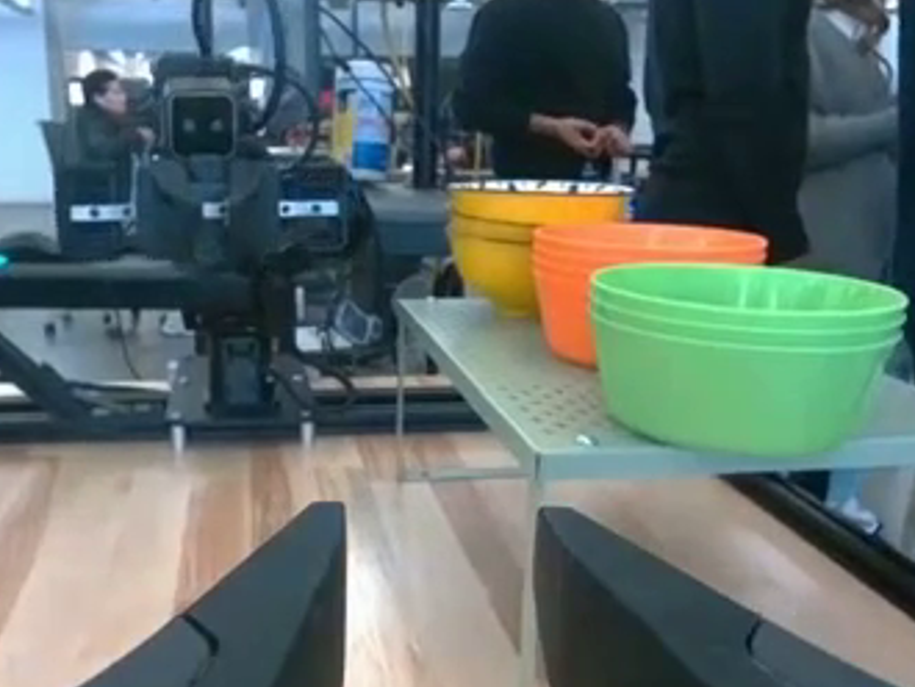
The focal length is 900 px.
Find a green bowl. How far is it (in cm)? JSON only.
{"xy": [705, 394], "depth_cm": 34.9}
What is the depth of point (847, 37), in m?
2.23
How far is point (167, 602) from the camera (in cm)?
50.1
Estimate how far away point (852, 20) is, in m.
2.28
